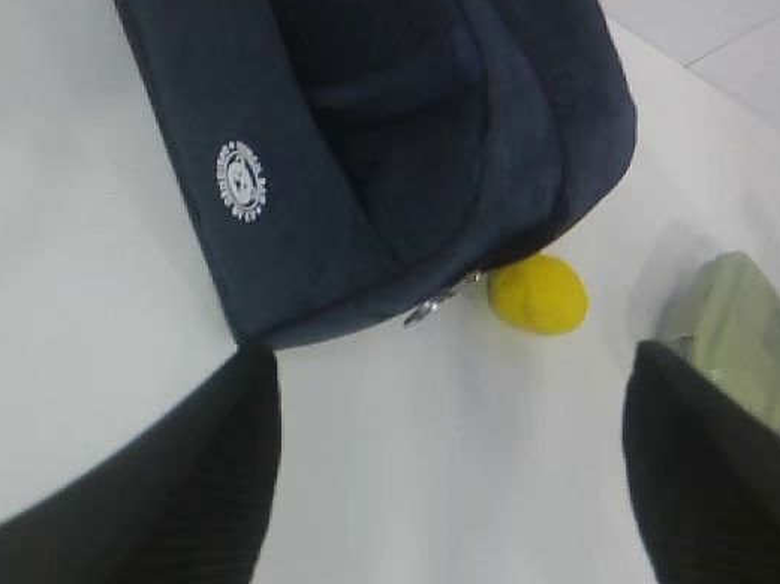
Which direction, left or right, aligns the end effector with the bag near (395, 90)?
Left
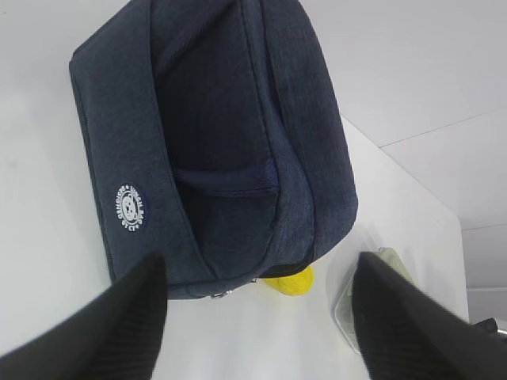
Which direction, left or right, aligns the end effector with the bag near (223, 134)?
Left
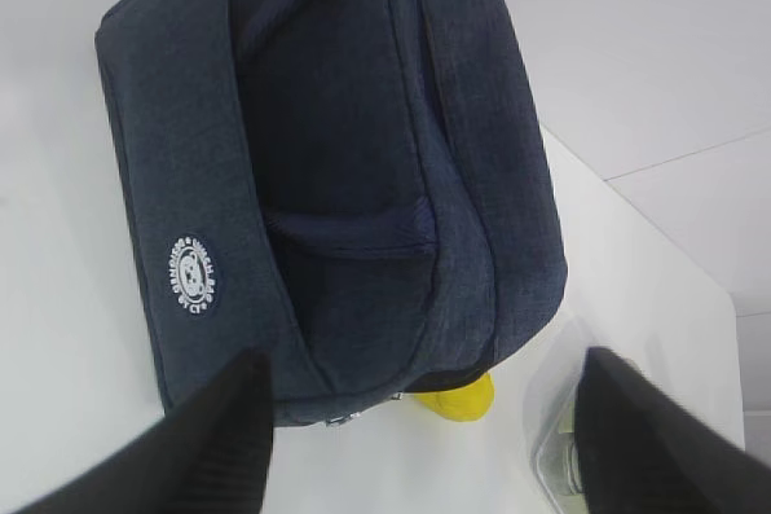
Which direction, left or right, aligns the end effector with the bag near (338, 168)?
Left
